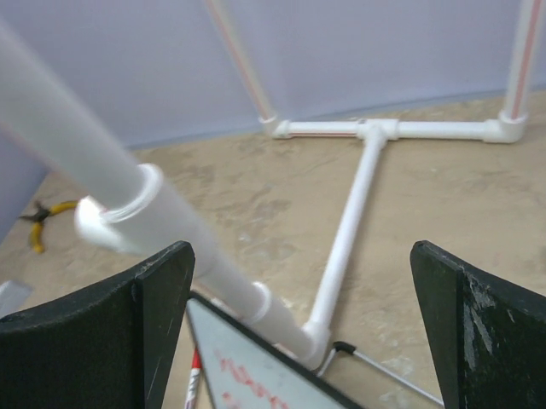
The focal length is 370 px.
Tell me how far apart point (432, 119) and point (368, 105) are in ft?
0.407

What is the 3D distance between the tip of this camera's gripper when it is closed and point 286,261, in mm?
373

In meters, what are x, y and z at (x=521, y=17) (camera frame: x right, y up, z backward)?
(0.264, 0.200, -0.371)

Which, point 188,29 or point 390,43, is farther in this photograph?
point 188,29

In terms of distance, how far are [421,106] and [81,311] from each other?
638mm

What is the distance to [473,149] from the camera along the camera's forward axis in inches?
20.42

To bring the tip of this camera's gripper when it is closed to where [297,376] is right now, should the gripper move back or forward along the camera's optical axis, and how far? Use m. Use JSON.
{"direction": "forward", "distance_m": 0.069}

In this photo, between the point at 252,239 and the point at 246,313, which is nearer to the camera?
the point at 246,313

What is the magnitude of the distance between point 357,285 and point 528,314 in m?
0.399

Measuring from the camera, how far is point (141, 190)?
16.8 centimetres

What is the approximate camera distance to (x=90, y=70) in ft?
2.386

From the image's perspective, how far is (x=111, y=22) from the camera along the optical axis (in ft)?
2.096

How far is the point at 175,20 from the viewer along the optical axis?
61.4cm

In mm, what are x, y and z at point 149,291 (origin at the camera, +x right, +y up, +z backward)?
(-35, -25, -109)

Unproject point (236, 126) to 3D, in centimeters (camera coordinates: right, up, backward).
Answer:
(-7.0, 15.5, -74.9)

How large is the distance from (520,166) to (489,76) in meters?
0.190

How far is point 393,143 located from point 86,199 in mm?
486

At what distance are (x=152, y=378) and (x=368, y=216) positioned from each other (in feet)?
1.436

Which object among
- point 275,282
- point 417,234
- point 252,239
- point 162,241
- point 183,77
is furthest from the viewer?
point 183,77

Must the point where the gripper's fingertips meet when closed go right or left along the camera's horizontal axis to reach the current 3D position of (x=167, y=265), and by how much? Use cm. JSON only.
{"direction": "left", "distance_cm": 4.5}

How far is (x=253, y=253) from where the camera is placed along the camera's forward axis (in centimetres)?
54.4

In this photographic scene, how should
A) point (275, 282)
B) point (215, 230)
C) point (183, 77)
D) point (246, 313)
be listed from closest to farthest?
point (246, 313) → point (275, 282) → point (215, 230) → point (183, 77)

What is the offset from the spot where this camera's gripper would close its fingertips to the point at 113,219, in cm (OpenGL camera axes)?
(-8.2, 2.2, -2.2)

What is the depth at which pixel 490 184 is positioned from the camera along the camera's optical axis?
476 mm

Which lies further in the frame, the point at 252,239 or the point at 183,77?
the point at 183,77

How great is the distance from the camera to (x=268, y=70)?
0.655 metres

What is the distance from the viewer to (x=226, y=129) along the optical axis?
0.756m
